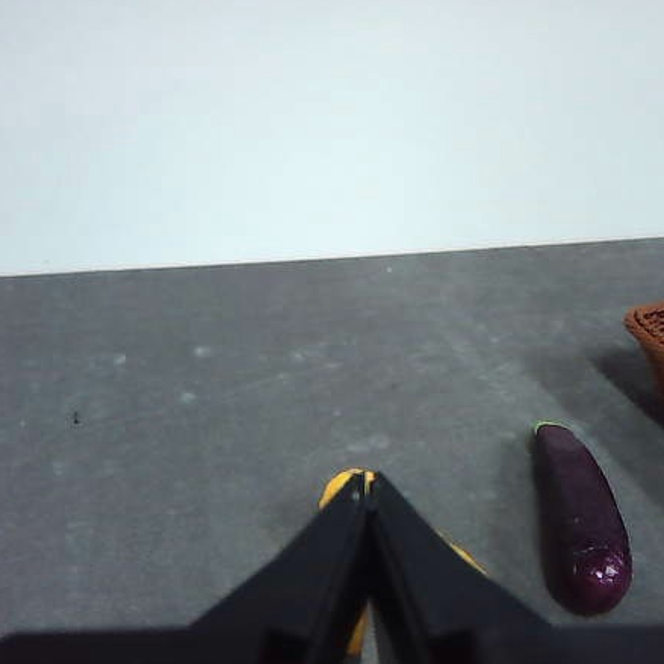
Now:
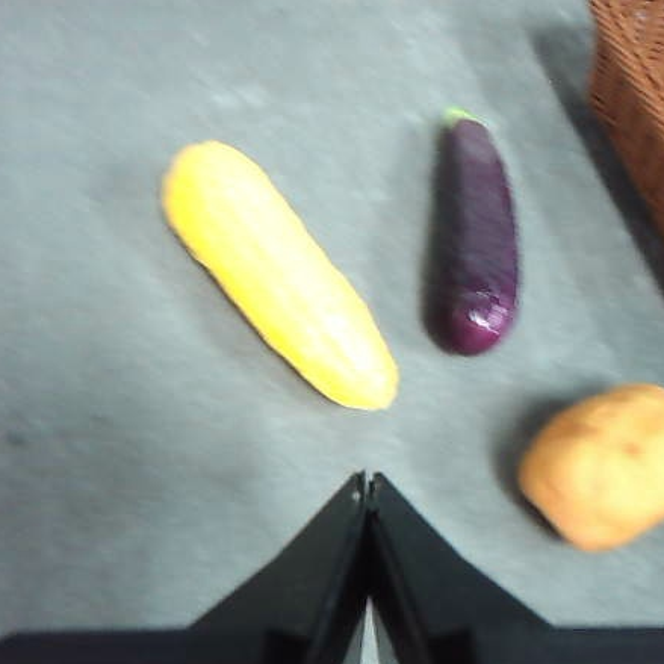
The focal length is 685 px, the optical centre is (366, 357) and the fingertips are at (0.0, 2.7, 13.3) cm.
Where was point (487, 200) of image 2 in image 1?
[580, 477]
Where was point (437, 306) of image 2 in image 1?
[558, 572]
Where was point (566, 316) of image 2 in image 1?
out of view
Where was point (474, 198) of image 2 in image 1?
[566, 477]
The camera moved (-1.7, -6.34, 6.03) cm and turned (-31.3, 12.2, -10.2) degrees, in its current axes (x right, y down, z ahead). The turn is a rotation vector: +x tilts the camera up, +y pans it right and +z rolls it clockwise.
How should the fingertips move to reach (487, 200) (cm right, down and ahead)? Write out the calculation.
In image 1: (580, 477)
Lens distortion: small
Without the rotation = (580, 477) rotated by (31.3, -12.2, 10.2) degrees = (441, 117)
Shift in y = 117 - 200 = -83 px
Pixels from centre = 117 - 357 = -240 px
Depth = (focal length * move down - pixels from centre * move ahead) / shift = (685 * (-6.34) - (-240) * 6.03) / (-83) = (-4342.9 - (-1447.2)) / (-83) = -2895.7 / (-83) = 34.9 cm
Right of the camera = (x - centre x) * depth / focal length = (487 - 366) * 34.9 / 685 = 6.2 cm
Down from the camera = (y - centre y) * depth / focal length = (200 - 357) * 34.9 / 685 = -8.0 cm
Offset = (right, down, depth) - fingertips = (6.2, -8.0, 34.9) - (0.0, 2.7, 13.3) = (6.2, -10.7, 21.6) cm
Between the fingers? no
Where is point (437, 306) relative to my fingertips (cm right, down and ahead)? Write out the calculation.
In image 1: (558, 572)
Lens distortion: small
Without the rotation = (558, 572) rotated by (31.3, -12.2, 10.2) degrees = (396, 204)
Shift in y = 204 - 306 = -102 px
Pixels from centre = 204 - 357 = -153 px
Depth = (focal length * move down - pixels from centre * move ahead) / shift = (685 * (-6.34) - (-153) * 6.03) / (-102) = (-4342.9 - (-922.59)) / (-102) = -3420.31 / (-102) = 33.5 cm
Right of the camera = (x - centre x) * depth / focal length = (437 - 366) * 33.5 / 685 = 3.5 cm
Down from the camera = (y - centre y) * depth / focal length = (306 - 357) * 33.5 / 685 = -2.5 cm
Offset = (right, down, depth) - fingertips = (3.5, -2.5, 33.5) - (0.0, 2.7, 13.3) = (3.5, -5.2, 20.2) cm
Between the fingers? no
